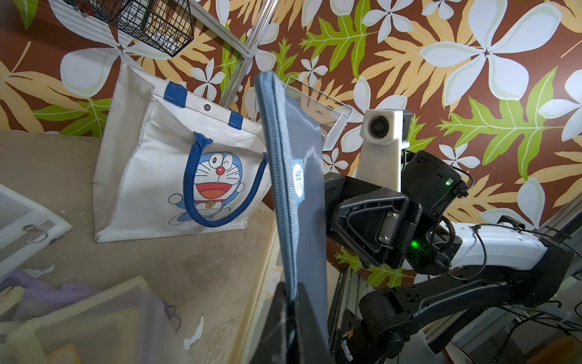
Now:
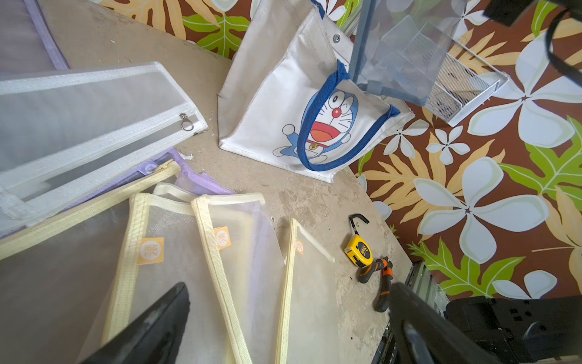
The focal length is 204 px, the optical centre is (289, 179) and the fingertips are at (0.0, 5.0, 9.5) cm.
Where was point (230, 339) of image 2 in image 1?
out of view
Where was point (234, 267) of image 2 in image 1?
out of view
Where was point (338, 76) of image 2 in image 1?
[199, 144]
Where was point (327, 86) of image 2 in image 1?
[193, 154]
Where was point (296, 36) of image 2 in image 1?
[146, 123]
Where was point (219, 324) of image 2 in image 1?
out of view
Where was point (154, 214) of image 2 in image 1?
out of view
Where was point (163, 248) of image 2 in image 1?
out of view
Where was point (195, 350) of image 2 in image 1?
out of view
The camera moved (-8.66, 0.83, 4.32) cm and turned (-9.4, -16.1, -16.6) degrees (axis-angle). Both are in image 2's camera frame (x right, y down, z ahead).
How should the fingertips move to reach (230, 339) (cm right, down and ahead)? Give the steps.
Match in image 1: out of view, so can't triangulate
Depth by eye: about 18.4 cm
Right of the camera: about -5.3 cm
Down from the camera: about 13.5 cm
From the fingertips = (right, down, depth) - fingertips = (-5.3, 13.5, 18.4) - (0.0, 5.0, 9.5) = (-5.3, 8.5, 8.9) cm
If I closed now, would that point be between the fingertips? no
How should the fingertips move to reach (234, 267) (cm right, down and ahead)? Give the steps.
Match in image 1: out of view, so can't triangulate
Depth by eye: about 22.5 cm
Right of the camera: about -6.1 cm
Down from the camera: about 9.0 cm
From the fingertips = (right, down, depth) - fingertips = (-6.1, 9.0, 22.5) - (0.0, 5.0, 9.5) = (-6.1, 4.0, 13.0) cm
If I closed now, would that point be between the fingertips? no
